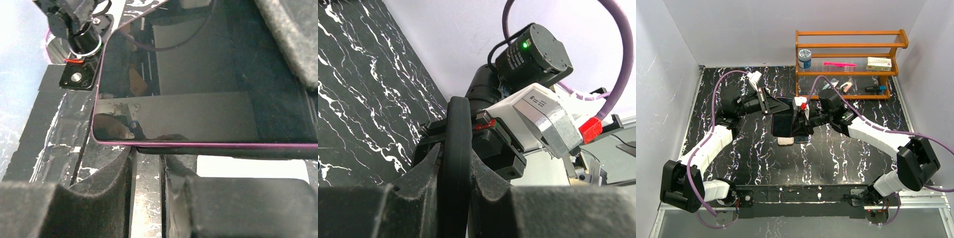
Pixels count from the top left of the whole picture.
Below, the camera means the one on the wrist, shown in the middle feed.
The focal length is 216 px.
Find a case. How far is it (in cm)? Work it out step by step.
Pixel: (459, 143)
Edges: (440, 167), (471, 167)
Size in pixels = 471 - 440 = 31 px
Real size ≈ 1.4 cm
Distance from the camera = focal length × real size / size in pixels = 216 × 1.4 / 31 = 9.8 cm
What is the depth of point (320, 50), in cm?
40.5
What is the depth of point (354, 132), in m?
0.41
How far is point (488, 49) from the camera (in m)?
0.71
